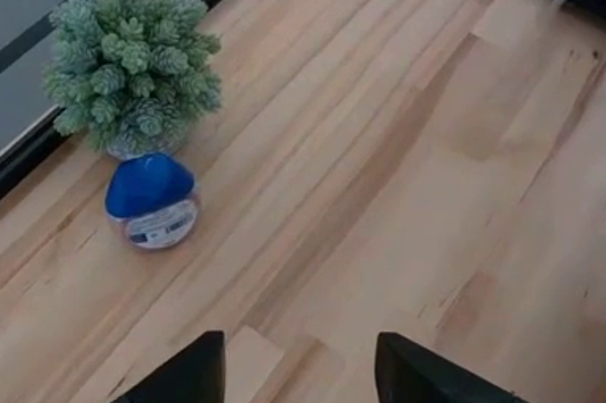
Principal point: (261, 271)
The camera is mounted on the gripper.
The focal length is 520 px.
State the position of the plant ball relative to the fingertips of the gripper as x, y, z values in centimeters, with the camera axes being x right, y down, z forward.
(-10.2, -17.2, 26.3)
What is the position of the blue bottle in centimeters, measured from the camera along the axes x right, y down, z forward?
(-8.1, -5.2, 38.4)
